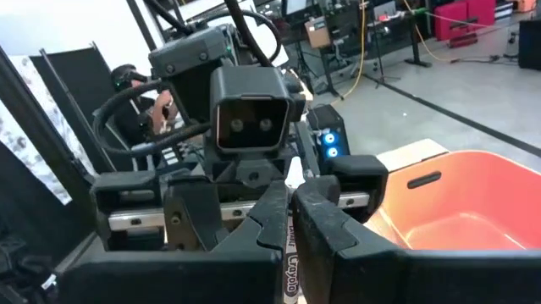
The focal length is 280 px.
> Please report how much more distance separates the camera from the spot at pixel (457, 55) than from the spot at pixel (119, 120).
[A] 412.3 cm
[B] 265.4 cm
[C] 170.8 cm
[C] 170.8 cm
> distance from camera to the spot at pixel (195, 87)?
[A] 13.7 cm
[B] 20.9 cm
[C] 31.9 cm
[B] 20.9 cm
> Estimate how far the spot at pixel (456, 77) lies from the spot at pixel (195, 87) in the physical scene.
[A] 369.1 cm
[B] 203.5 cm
[A] 369.1 cm
